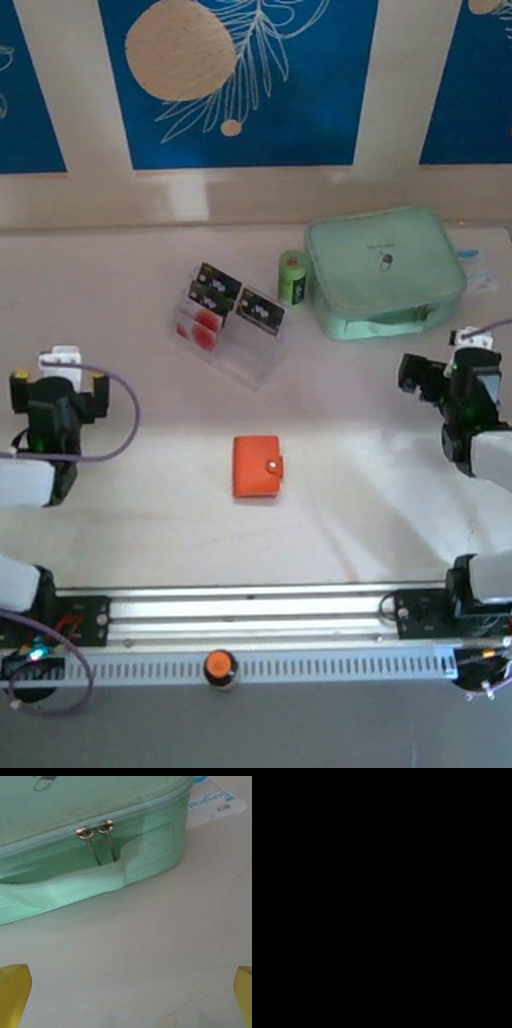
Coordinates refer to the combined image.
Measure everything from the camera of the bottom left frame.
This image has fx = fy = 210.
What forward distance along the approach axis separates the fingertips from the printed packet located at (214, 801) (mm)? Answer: 248 mm
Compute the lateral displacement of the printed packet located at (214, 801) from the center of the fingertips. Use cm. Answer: 11.4 cm right
